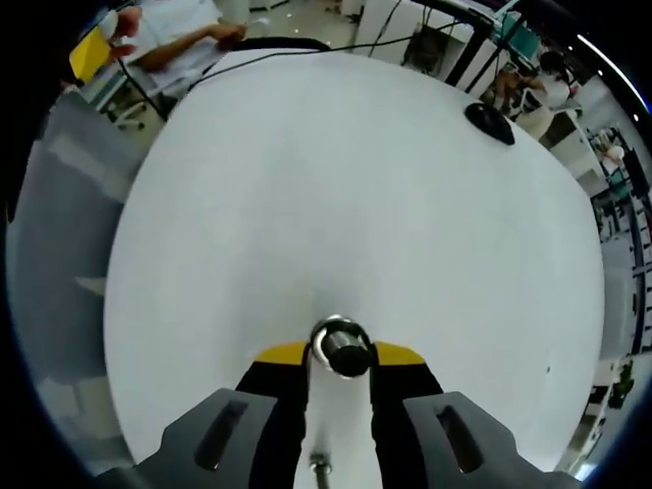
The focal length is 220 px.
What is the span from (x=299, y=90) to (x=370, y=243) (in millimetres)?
204

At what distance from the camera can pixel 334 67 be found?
0.230 metres

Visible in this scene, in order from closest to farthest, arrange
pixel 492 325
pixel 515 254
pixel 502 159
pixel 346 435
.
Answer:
pixel 346 435, pixel 492 325, pixel 515 254, pixel 502 159

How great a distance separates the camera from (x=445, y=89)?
25.6cm

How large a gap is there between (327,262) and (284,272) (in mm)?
33

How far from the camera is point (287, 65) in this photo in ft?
0.730

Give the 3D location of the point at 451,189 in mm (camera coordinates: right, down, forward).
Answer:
(124, -62, 196)

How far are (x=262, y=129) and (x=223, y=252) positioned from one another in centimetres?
12.8

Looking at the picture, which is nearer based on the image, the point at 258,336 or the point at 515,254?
the point at 258,336

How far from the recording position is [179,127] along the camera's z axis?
0.180 meters

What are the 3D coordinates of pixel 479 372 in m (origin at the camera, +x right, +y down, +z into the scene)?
(0.145, 0.123, 0.153)

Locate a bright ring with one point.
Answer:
(340, 344)

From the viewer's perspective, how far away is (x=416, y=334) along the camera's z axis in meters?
0.156

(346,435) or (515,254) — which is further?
(515,254)

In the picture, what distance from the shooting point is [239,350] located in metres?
0.138

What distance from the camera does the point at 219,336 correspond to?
13.9 cm

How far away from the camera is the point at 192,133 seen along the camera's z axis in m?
0.179

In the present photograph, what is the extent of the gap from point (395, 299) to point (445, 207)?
0.342 ft
